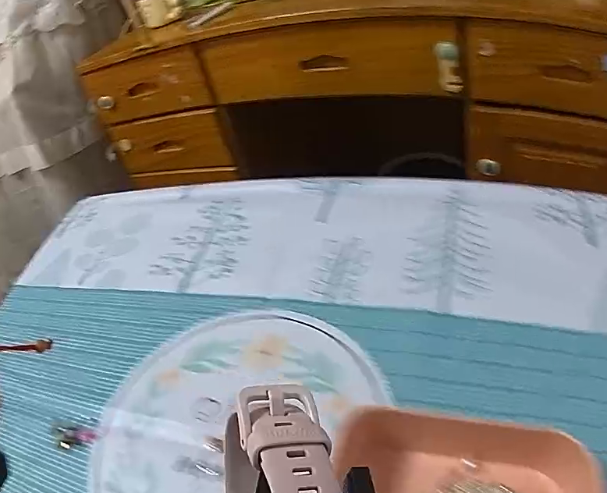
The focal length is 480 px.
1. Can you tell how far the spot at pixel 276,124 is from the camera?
96.3 cm
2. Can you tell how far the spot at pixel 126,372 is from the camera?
33.3 cm
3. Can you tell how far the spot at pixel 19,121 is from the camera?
102.0 cm
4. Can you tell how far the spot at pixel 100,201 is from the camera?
55.7 cm
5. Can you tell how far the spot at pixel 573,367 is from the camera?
25.4 cm
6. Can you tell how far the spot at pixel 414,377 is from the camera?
27.5 cm
